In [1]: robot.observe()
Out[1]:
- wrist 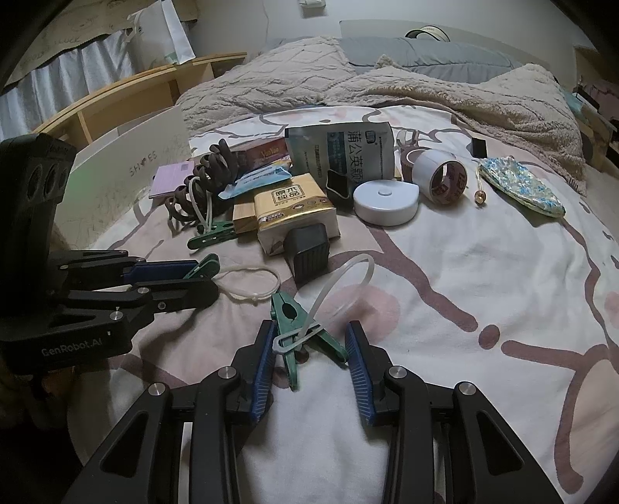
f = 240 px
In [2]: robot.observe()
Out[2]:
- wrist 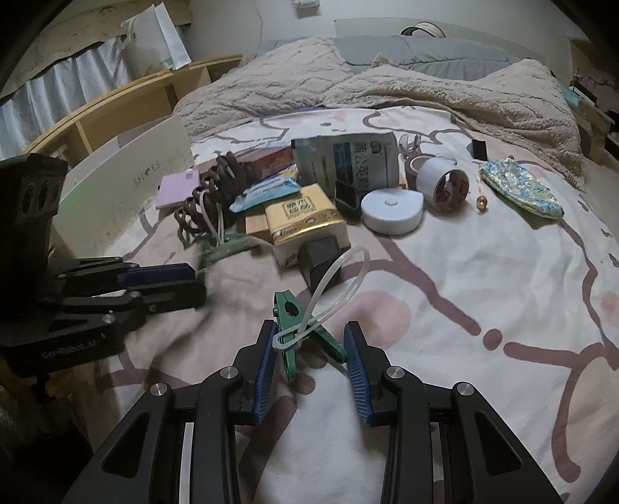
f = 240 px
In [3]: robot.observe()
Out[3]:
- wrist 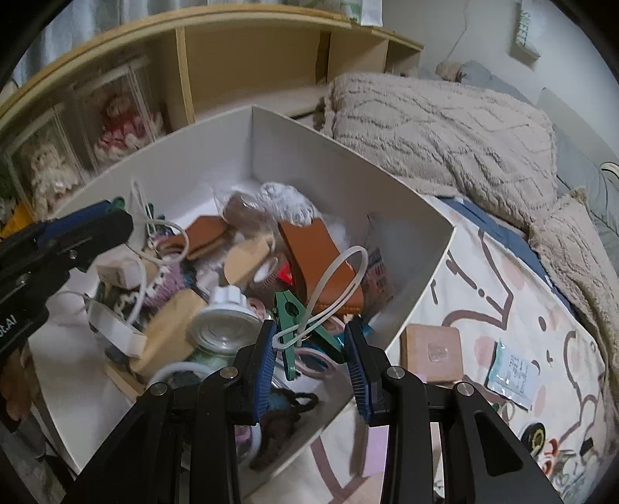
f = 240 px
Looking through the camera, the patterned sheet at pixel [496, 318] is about 25 cm away.
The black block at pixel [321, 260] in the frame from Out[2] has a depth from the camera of 14 cm.
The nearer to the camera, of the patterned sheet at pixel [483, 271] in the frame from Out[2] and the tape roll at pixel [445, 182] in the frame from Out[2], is the patterned sheet.
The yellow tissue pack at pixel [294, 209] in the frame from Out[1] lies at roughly 15 cm from the camera.
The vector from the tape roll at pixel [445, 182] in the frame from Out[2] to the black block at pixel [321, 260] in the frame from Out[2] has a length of 13 cm.
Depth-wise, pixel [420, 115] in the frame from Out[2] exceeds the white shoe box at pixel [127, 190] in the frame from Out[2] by 8 cm.
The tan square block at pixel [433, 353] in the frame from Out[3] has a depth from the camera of 21 cm.
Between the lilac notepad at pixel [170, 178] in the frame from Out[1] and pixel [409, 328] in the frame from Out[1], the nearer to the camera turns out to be pixel [409, 328] in the frame from Out[1].
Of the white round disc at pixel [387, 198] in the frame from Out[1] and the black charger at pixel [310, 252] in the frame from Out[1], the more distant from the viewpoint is the white round disc.
